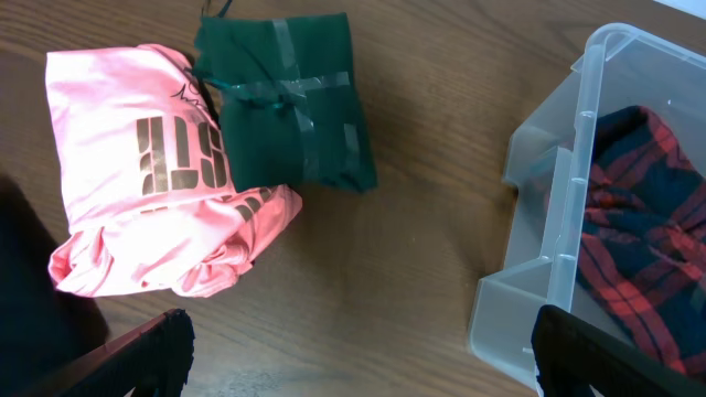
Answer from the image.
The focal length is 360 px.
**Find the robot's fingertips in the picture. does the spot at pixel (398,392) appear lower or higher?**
lower

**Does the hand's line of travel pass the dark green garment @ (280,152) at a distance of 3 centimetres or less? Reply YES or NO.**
NO

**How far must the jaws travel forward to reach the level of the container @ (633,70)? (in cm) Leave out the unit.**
22.7

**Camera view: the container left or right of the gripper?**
right

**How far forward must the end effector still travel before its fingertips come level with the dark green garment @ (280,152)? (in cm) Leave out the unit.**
19.9

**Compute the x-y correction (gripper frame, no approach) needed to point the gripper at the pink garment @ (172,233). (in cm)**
13.5 to the left; 6.6 down

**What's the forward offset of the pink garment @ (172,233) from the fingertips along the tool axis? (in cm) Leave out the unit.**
15.4

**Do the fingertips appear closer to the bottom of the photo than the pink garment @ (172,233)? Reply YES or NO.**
YES

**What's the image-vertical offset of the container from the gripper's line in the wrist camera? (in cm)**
4.1 up

